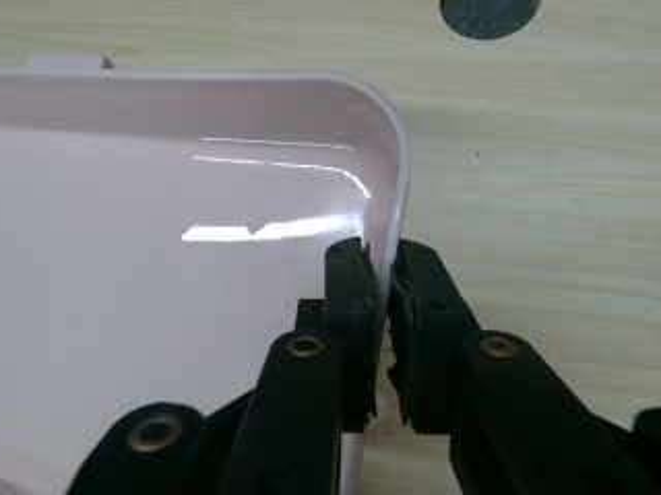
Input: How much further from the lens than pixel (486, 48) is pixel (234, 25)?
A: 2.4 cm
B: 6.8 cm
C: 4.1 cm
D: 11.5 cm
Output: C
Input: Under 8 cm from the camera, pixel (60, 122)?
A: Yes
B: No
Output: B
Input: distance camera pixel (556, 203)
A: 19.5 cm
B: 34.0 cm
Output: A
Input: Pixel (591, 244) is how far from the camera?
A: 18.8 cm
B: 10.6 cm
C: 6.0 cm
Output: A
